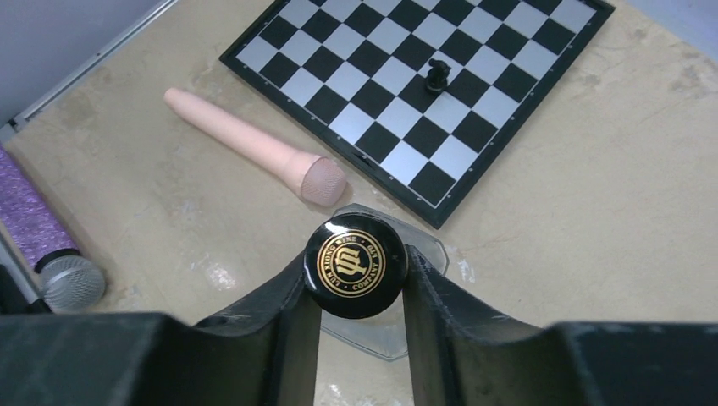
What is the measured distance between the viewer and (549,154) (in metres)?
0.39

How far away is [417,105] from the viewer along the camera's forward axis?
38.8 centimetres

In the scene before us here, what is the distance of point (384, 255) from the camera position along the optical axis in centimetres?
10.9

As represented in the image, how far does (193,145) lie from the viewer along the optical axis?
0.42 m

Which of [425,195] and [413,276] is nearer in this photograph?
[413,276]

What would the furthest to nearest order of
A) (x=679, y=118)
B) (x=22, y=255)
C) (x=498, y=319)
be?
(x=22, y=255)
(x=679, y=118)
(x=498, y=319)

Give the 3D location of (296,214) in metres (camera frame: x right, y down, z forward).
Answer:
(-0.074, 0.007, 0.394)

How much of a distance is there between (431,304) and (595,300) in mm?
340

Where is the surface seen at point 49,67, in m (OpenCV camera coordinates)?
(-0.398, -0.178, 0.458)

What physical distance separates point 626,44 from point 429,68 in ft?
0.74

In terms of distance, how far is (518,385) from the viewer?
4.3 cm

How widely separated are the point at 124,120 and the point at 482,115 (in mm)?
414

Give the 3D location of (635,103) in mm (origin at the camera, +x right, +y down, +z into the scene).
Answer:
(290, -113, 392)

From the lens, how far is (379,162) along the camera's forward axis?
1.238 ft

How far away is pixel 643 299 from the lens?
0.35m

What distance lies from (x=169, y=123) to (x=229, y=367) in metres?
0.45

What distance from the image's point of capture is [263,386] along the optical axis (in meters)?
0.07

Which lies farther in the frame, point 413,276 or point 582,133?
point 582,133

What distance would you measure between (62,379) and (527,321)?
0.38m

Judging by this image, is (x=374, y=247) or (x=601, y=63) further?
(x=601, y=63)

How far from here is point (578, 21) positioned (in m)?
0.40

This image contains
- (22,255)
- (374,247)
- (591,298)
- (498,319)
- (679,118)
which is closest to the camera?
(498,319)

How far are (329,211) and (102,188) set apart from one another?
26.8cm
